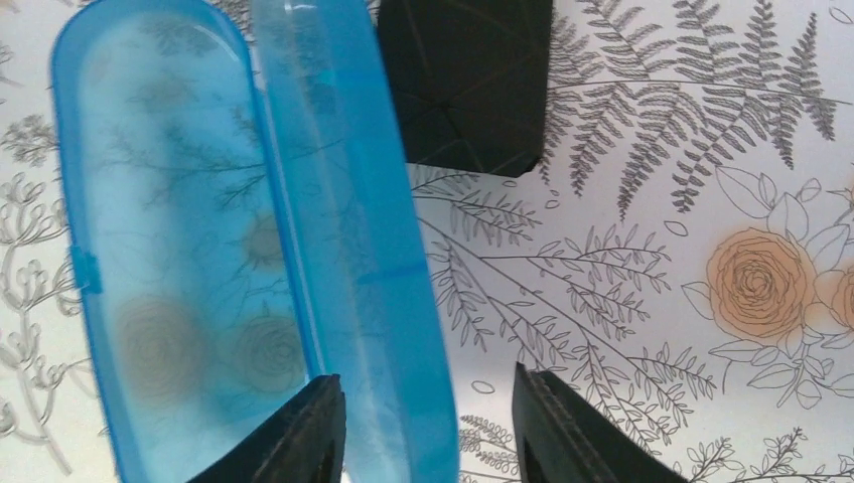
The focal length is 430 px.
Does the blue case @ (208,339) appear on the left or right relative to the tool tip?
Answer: Left for the blue case @ (208,339).
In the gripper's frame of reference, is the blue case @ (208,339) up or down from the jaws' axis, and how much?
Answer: Go 2.1 centimetres down.
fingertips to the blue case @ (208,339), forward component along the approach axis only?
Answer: 4.6 centimetres from the fingertips.
